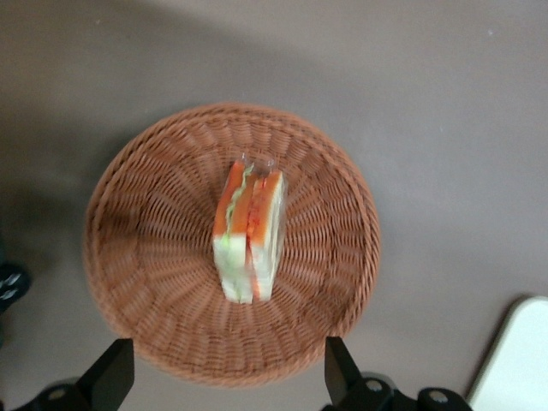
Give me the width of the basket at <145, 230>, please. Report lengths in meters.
around 0.286 m
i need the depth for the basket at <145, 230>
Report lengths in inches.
around 13.8 in
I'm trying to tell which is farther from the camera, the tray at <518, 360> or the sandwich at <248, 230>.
the tray
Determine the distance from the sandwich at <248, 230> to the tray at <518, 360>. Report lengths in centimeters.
around 42.8 cm
